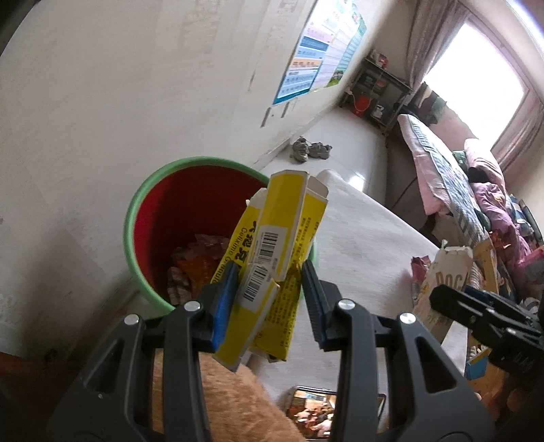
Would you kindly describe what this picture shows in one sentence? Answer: A black gripper holds a flattened yellow and white carton with a barcode over a green-rimmed round container, in a room with a pale floor, a white wall and a bed by a bright window.
How far away from the viewer does point x=282, y=128 sit, in metres? Format: JSON Answer: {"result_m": 0.961}
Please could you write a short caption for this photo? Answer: A gripper holds a flattened carton above an open round bin.
Tell me how far into the scene the flattened yellow carton at x=272, y=258 sits, measured from the camera. Give it in metres. Format: JSON Answer: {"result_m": 0.108}
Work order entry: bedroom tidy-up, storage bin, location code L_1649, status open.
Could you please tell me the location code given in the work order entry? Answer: The location code is L_1649.
which one is more distant point x=124, y=262 or point x=381, y=188
Format: JSON Answer: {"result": "point x=381, y=188"}
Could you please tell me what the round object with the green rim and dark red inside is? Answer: It looks like a round bin or basket with a few brown items inside.
